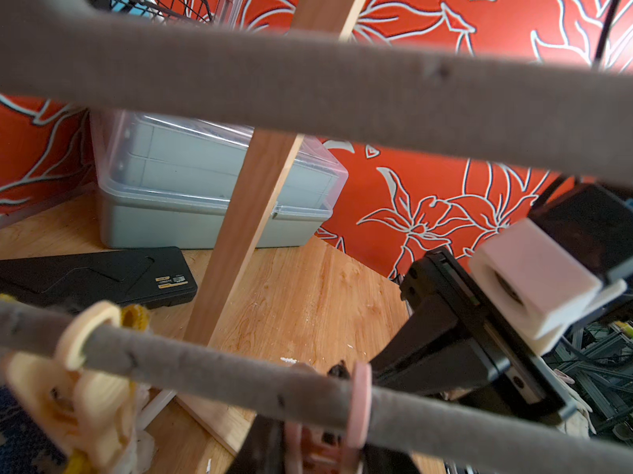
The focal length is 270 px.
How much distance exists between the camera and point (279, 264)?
0.58 m

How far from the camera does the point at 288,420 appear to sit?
2.68 inches

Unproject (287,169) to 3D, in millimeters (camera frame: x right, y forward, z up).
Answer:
(-19, 173, 42)

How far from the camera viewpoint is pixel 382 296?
700 millimetres

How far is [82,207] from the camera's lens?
419mm

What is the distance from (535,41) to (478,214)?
1.237ft

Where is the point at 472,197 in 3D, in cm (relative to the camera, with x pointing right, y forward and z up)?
(41.7, 70.7, 10.1)

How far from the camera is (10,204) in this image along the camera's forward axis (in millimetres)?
364

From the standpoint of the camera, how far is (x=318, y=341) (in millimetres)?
480

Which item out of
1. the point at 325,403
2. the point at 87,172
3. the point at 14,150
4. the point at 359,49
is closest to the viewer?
the point at 359,49

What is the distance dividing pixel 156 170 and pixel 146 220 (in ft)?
0.23

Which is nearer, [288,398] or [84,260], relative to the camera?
[288,398]

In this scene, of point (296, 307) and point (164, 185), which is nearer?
point (164, 185)

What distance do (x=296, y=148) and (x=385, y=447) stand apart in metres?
0.14

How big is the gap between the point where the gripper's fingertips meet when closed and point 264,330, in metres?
0.36

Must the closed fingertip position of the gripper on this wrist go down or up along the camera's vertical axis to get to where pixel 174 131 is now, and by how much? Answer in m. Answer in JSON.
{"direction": "up", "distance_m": 0.172}

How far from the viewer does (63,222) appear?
0.39 metres

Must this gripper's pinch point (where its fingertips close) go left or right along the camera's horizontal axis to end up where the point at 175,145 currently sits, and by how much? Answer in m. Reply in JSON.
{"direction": "left", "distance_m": 0.182}

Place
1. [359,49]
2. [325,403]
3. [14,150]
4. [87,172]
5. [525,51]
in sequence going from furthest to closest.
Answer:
[525,51]
[87,172]
[14,150]
[325,403]
[359,49]

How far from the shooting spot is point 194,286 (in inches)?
15.47

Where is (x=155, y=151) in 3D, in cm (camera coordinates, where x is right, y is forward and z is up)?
(-20.2, 33.3, 10.1)

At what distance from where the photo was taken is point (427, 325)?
0.17 m

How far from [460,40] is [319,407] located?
719 millimetres

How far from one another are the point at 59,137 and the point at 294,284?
1.419ft

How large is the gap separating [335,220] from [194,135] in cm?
49.5

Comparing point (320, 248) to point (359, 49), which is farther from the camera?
point (320, 248)

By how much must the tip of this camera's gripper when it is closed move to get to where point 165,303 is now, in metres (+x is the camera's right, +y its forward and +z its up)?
(-0.205, 0.268, -0.037)
